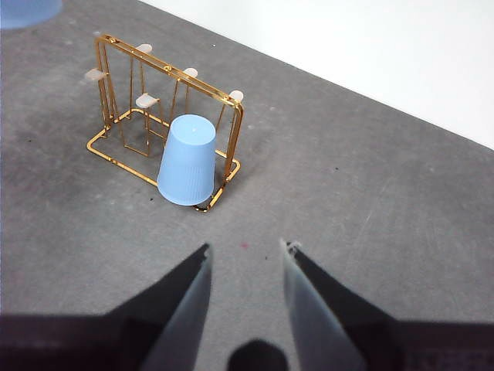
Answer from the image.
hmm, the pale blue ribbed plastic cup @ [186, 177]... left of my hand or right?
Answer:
The side of the gripper that the pale blue ribbed plastic cup @ [186, 177] is on is the left.
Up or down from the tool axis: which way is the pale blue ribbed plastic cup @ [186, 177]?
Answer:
For pointing at the pale blue ribbed plastic cup @ [186, 177], the required vertical shift in the end effector's frame is down.
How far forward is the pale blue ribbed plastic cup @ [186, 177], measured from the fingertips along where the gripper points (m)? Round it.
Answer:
Moving straight along its axis, the tool tip reaches the level of the pale blue ribbed plastic cup @ [186, 177] after 0.31 m.
